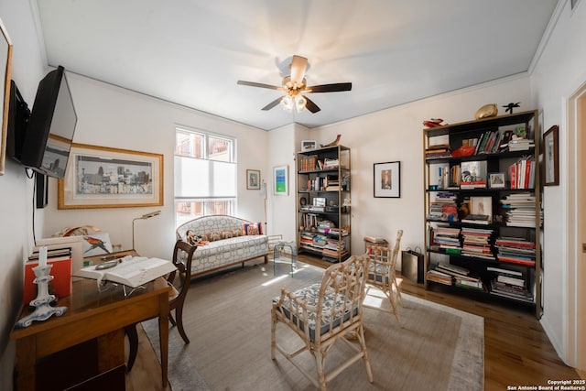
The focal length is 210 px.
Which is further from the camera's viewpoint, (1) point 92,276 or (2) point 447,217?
(2) point 447,217

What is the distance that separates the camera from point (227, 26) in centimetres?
189

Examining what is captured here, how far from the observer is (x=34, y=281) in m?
1.02

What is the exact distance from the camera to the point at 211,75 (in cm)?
268

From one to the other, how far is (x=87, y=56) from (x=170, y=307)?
9.36 ft

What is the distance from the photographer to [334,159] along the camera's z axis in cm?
423

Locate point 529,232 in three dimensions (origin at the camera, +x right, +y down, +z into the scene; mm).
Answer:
(2830, 438, 2496)

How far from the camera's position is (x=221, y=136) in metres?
4.21

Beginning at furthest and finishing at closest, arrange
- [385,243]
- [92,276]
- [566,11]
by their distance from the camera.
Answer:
[385,243] → [566,11] → [92,276]

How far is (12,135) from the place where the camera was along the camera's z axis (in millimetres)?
1129

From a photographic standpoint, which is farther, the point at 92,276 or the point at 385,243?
the point at 385,243

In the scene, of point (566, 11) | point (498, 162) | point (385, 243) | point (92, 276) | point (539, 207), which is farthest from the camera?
point (385, 243)

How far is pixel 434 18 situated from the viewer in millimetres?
1805

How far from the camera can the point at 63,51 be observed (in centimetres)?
225

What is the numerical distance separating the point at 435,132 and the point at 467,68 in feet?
2.56

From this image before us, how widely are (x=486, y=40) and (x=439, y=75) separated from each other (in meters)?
0.61

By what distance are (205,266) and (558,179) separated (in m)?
3.95

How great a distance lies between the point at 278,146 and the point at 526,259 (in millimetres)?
4223

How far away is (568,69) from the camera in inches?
63.9

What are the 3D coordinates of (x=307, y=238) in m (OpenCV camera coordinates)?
(0.30, 0.90, 4.38)

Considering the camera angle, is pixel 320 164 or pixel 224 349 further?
pixel 320 164

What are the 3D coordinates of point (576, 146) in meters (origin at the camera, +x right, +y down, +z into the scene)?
(2.11, -0.37, 1.55)

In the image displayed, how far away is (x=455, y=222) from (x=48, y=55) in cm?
514
